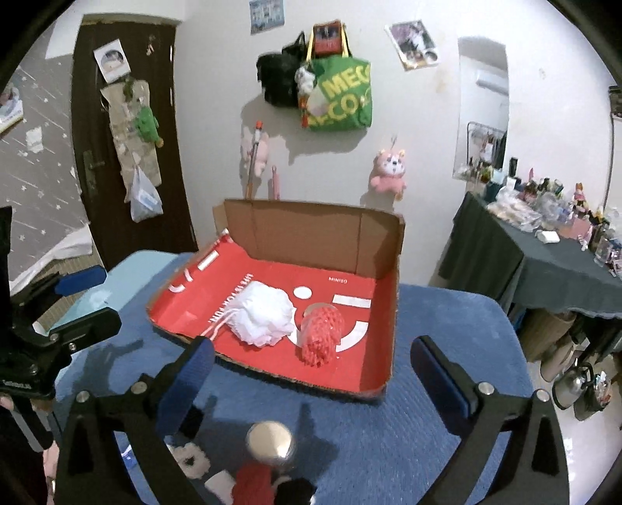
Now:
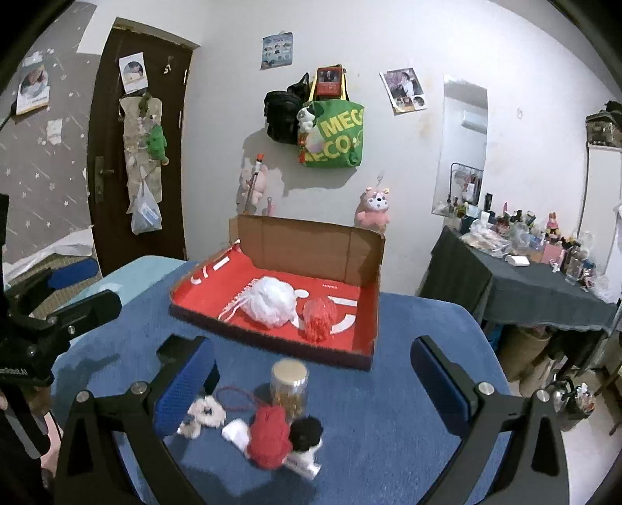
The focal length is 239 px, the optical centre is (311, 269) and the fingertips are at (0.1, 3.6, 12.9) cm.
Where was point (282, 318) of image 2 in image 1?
[275, 336]
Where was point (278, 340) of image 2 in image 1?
[266, 374]
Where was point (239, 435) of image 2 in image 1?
[222, 491]
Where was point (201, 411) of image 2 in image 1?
[182, 462]
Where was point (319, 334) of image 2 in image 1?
[320, 358]
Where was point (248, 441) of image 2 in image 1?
[231, 501]
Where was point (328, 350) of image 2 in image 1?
[327, 389]
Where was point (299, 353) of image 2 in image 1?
[294, 385]
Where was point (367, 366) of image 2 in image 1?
[378, 400]
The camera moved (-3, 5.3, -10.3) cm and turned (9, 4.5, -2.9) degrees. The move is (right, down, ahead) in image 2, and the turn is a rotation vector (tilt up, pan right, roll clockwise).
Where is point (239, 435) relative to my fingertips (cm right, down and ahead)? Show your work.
In image 1: (222, 491)
Lens distortion: too large to triangulate
Depth ≈ 20.6 cm
Right of the camera ≈ -7.9 cm
Down from the camera ≈ 18.2 cm
From the fingertips = (right, down, depth) − fingertips = (-7.9, 18.2, 20.6) − (0.1, 3.6, 12.9) = (-8.0, 14.6, 7.7) cm
Is that point where the fingertips would close? no
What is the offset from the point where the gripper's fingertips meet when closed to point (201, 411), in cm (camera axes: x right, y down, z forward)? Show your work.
In image 1: (182, 462)
Lens distortion: too large to triangulate
Depth ≈ 22.2 cm
Right of the camera ≈ -12.9 cm
Down from the camera ≈ 16.7 cm
From the fingertips = (right, down, depth) − fingertips = (-12.9, 16.7, 22.2) − (0.1, 3.6, 12.9) = (-13.0, 13.1, 9.3) cm
Is that point where the fingertips would close? no
